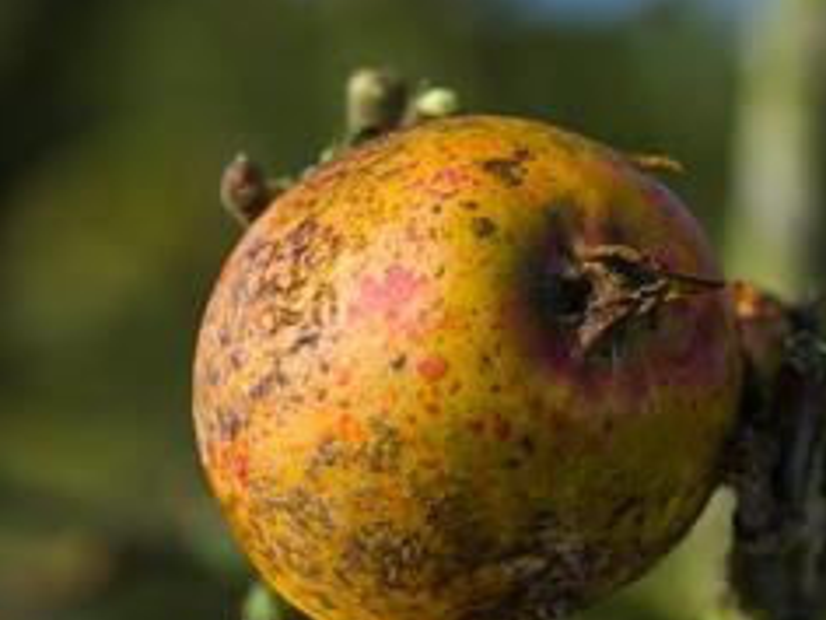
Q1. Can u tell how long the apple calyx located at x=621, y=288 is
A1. ~15 mm.

